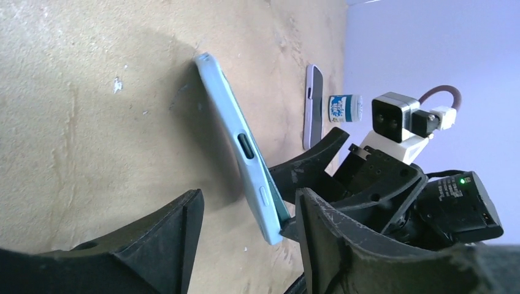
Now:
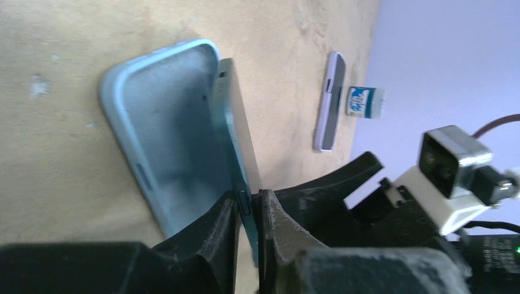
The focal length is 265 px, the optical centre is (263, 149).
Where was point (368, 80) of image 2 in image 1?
[345, 90]
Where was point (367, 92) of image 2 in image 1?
[344, 98]
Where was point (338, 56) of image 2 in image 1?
[314, 68]
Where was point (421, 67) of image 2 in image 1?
[390, 73]
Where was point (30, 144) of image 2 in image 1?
[113, 122]
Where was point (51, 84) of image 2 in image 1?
[123, 84]
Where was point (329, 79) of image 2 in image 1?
[309, 87]
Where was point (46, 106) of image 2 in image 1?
[121, 98]
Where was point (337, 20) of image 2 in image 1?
[310, 39]
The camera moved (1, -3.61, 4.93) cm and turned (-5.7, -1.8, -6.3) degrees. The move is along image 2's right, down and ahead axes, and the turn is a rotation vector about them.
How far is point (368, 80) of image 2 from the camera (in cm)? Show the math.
In image 1: (345, 90)
Lens distortion: small
Without the rotation = (345, 90) rotated by (5.7, 1.8, 6.3) degrees = (364, 71)
Parallax in y = 71 − 80 = -9 px, too small to triangulate
Estimated depth ≈ 72.2 cm
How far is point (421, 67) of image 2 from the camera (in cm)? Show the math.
In image 1: (390, 73)
Lens distortion: small
Without the rotation = (390, 73) rotated by (5.7, 1.8, 6.3) degrees = (414, 58)
Parallax in y = 58 − 67 = -9 px, too small to triangulate
Estimated depth ≈ 66.5 cm
